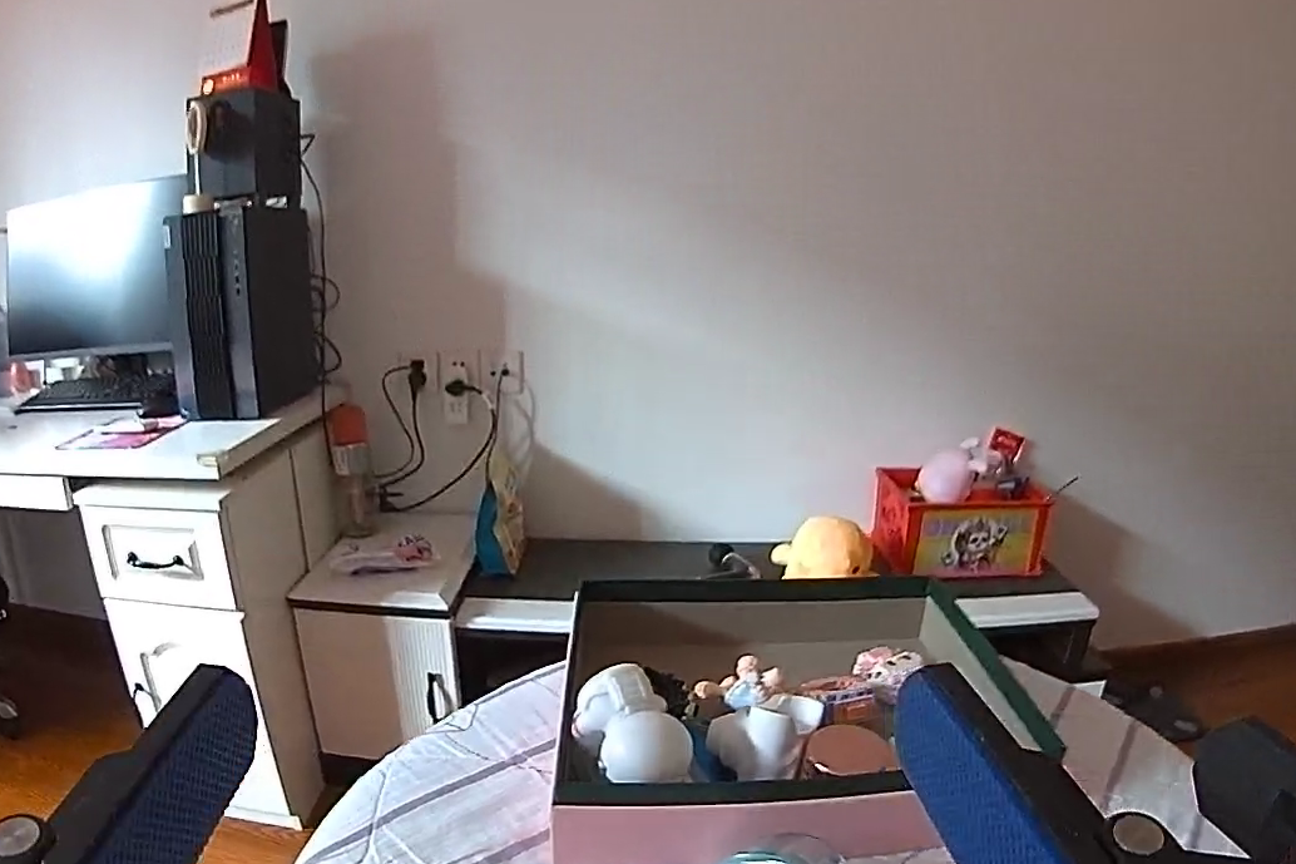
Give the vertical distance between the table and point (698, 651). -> Roughly 0.000 m.
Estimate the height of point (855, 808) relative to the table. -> Roughly 0.034 m.
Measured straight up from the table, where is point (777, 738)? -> Roughly 0.056 m.
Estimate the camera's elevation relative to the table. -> Roughly 0.301 m.
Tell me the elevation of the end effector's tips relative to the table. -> Roughly 0.230 m.
